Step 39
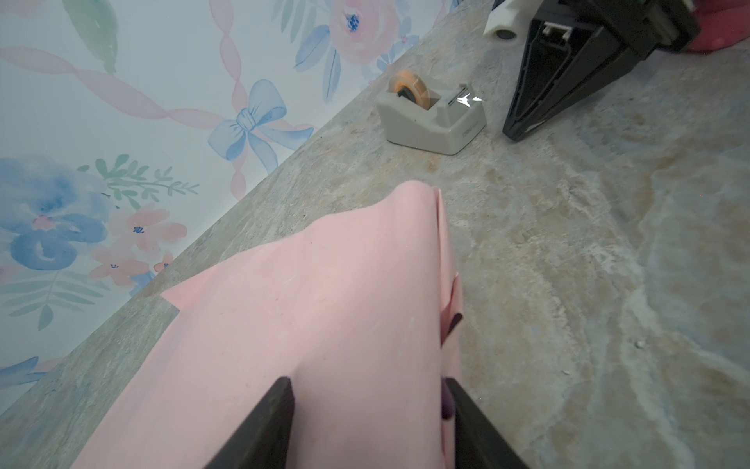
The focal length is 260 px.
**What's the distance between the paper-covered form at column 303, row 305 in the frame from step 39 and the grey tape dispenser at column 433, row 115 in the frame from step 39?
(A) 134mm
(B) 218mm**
(B) 218mm

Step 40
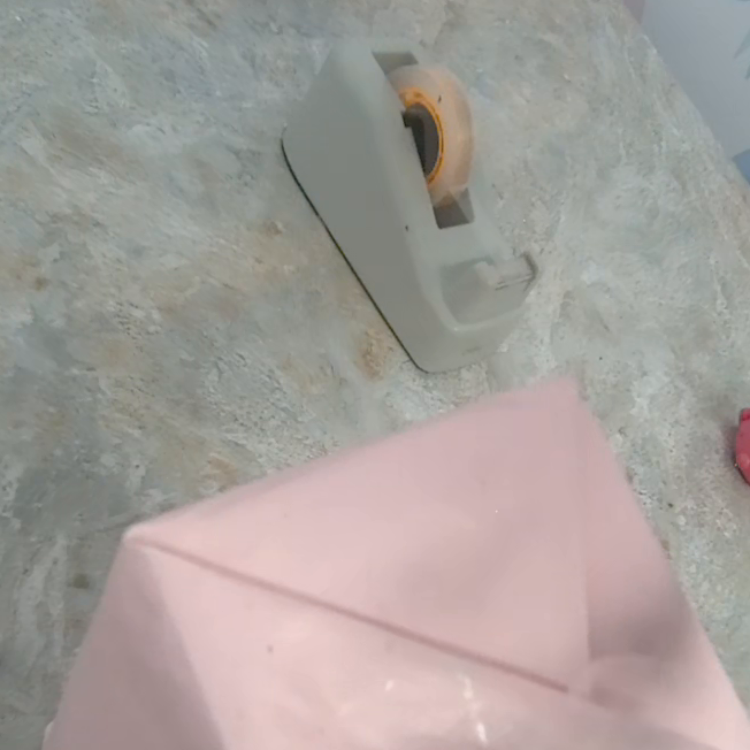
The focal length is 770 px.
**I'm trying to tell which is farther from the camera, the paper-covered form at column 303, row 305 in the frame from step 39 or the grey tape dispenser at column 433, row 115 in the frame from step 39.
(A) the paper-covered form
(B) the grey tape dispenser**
(B) the grey tape dispenser

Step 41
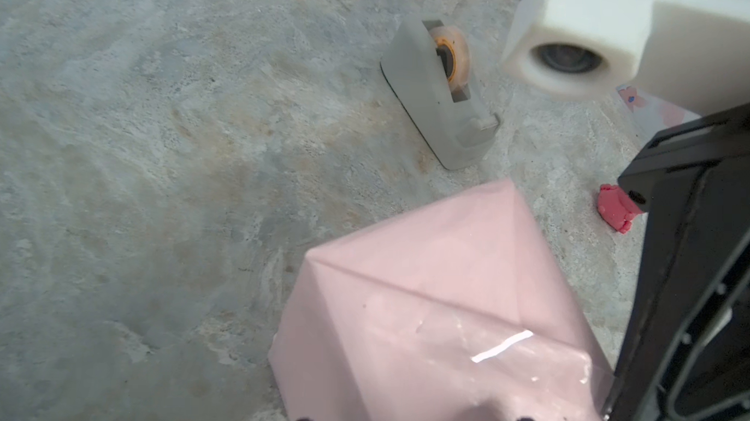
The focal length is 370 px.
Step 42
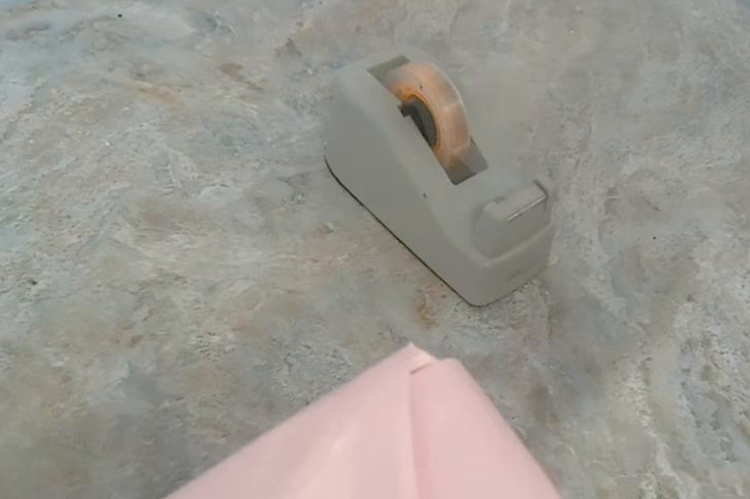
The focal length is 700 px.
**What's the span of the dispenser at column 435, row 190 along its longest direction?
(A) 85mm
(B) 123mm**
(B) 123mm

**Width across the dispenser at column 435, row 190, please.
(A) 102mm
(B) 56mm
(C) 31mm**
(B) 56mm

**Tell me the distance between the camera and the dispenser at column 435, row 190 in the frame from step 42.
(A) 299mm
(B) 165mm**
(A) 299mm

